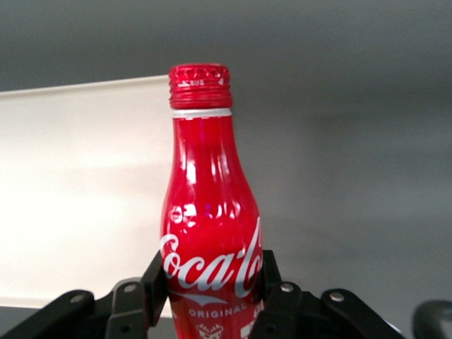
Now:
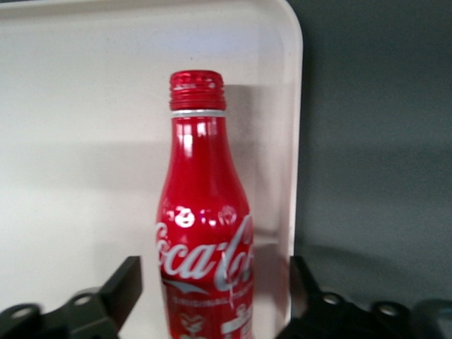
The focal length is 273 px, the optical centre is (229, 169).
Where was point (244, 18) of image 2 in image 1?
hidden
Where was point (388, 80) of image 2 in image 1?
[270, 117]
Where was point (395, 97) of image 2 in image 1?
[275, 126]
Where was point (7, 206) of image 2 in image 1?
[53, 205]
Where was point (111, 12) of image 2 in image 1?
[114, 85]
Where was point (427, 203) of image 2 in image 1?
[299, 184]
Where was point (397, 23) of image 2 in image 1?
[271, 87]
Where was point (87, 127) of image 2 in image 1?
[103, 152]
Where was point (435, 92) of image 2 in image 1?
[295, 122]
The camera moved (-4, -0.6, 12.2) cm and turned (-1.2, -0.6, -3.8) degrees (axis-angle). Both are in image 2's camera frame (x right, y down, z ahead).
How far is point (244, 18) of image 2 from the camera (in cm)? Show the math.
In image 1: hidden, so can't triangulate
Depth by eye ≈ 15.8 cm
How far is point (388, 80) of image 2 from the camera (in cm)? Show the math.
In image 1: (270, 117)
Lens distortion: small
Without the rotation = (270, 117) rotated by (1.2, 0.6, 3.8) degrees = (277, 114)
Parallax in x = 277 − 388 = -111 px
Pixels from centre = 277 − 229 = 48 px
Depth = (focal length × move right − pixels from centre × move ahead) ÷ parallax = (273 × (-4) − 48 × 12.2) ÷ (-111) = (-1092 − 585.6) ÷ (-111) = -1677.6 ÷ (-111) = 15.1 cm
